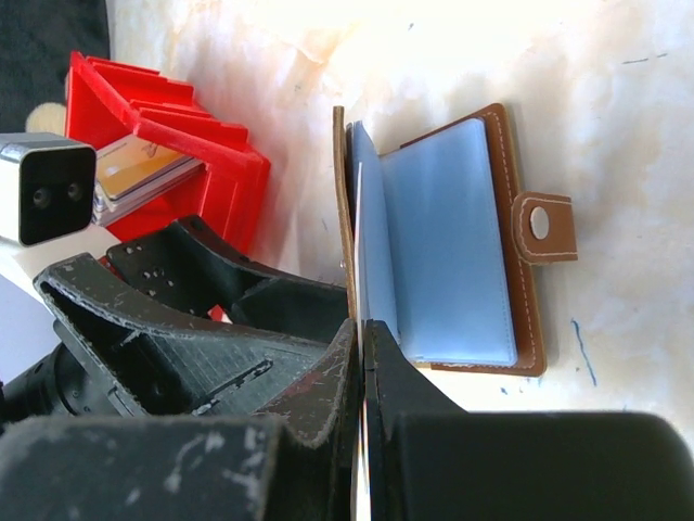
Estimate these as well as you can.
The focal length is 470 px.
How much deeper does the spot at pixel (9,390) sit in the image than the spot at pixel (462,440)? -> Around 7.9 inches
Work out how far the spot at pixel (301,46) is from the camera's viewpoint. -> Around 10.7 inches
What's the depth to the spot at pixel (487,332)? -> Around 6.7 inches
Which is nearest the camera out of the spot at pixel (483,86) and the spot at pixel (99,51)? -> The spot at pixel (483,86)
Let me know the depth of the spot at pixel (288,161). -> Around 11.4 inches
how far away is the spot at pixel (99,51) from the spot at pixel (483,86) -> Around 18.5 inches
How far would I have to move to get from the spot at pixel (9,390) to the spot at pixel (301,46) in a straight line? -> Around 9.2 inches
